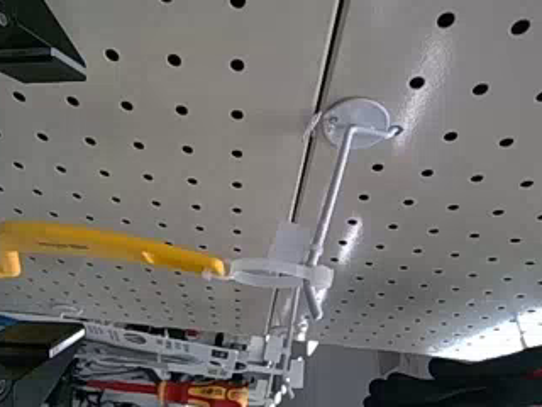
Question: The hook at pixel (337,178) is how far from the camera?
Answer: 17.1 cm.

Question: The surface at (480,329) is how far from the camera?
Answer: 41.1 cm.

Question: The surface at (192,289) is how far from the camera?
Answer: 38.1 cm.

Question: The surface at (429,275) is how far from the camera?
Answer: 31.8 cm.

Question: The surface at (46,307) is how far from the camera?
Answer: 46.3 cm.

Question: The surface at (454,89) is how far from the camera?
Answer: 16.9 cm.

